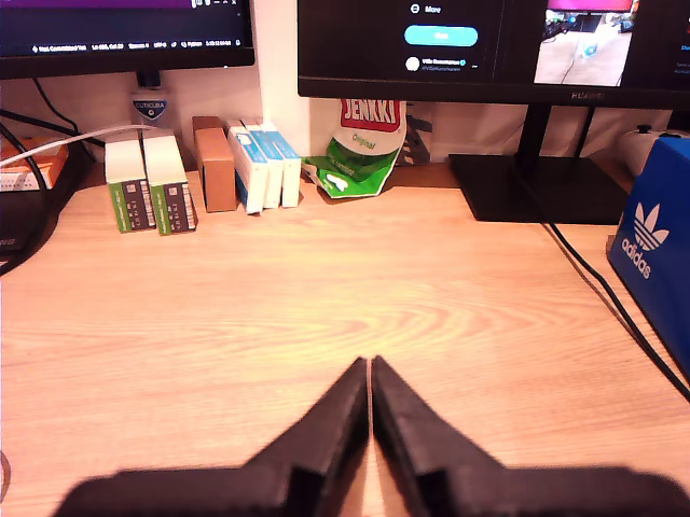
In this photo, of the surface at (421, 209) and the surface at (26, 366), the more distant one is the surface at (421, 209).
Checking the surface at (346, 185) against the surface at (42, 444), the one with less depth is the surface at (42, 444).
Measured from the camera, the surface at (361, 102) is 559 mm away.
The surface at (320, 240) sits 450 mm from the camera.
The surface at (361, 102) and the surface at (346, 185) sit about 103 mm from each other.
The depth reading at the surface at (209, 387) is 292 mm.
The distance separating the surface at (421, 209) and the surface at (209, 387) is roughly 305 mm.
